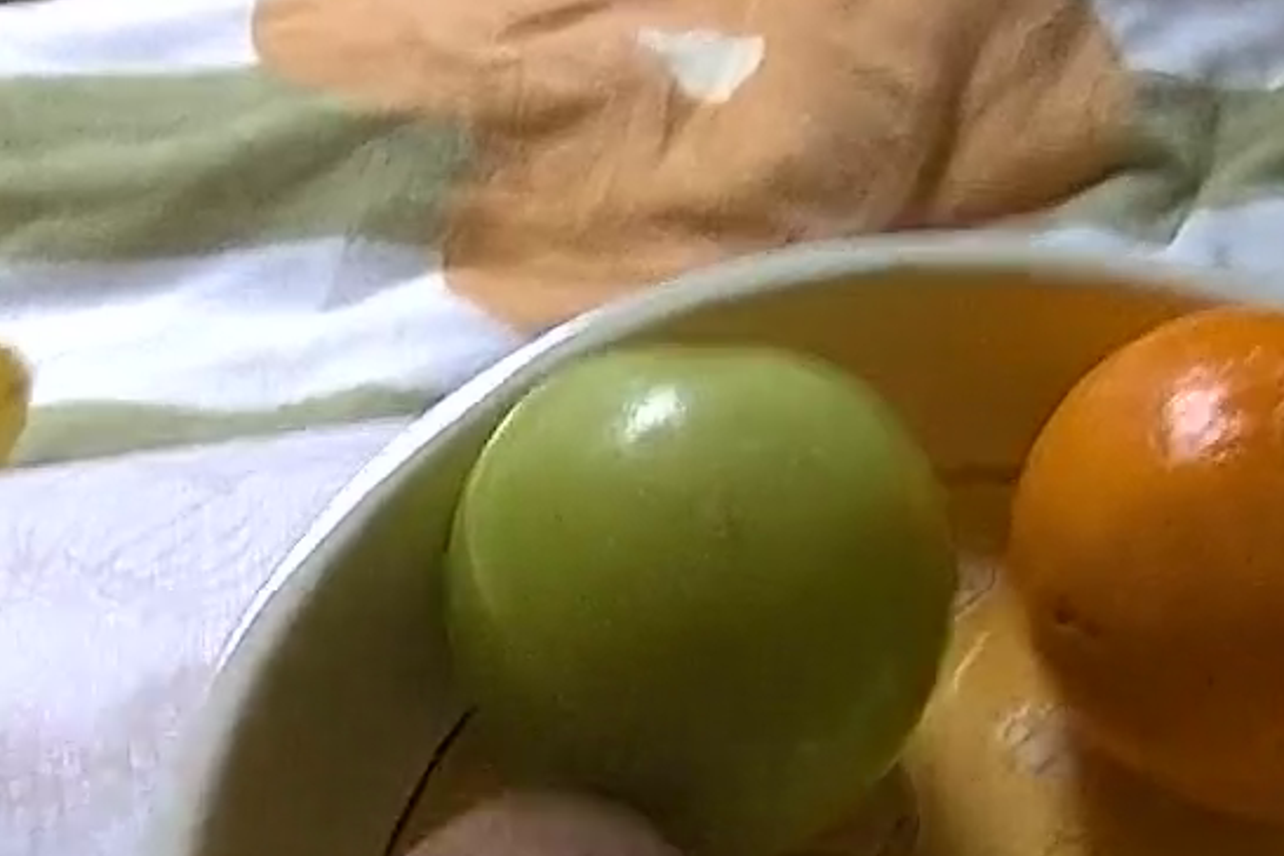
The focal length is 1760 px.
[request] To bring the orange seen at (1264, 565) toward the green apple, should the gripper drag it rightward in the image?
[reply] no
[request] If you kept only the pixel columns with index above width / 2, would the orange seen at (1264, 565) still be visible?
[reply] yes
